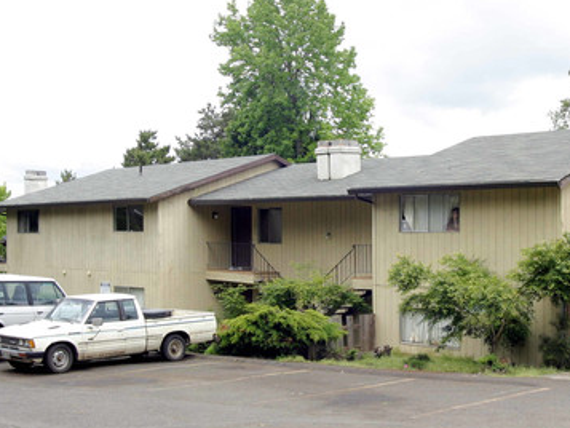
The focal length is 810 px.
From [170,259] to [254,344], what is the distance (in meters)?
7.86

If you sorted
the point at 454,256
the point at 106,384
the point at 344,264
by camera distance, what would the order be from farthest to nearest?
the point at 344,264, the point at 454,256, the point at 106,384

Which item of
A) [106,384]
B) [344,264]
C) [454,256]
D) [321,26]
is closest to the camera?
[106,384]

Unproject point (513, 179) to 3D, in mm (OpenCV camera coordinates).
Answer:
(5480, -831, 18979)

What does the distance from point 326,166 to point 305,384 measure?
39.6 ft

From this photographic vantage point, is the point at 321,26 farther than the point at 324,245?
Yes

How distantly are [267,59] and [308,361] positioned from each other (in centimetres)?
2924

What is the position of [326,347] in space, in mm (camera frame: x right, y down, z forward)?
(1136, 3643, 21867)

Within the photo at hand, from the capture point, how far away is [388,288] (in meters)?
22.3

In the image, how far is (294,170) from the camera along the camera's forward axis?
1217 inches

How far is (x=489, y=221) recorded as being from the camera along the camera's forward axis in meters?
20.4

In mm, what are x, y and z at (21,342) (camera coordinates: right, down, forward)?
(-5615, 2765, 17753)

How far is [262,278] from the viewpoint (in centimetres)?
2728

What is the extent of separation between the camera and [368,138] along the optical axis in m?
48.9

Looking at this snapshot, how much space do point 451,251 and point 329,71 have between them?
28854 millimetres

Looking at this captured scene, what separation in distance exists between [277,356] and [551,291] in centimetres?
740

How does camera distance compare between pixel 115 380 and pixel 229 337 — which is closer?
pixel 115 380

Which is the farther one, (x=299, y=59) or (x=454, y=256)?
(x=299, y=59)

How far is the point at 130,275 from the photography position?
96.1ft

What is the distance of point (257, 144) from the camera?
48.8 metres

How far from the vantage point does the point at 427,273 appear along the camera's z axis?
19.4m

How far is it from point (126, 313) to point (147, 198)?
8414mm

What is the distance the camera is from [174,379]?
17.0m
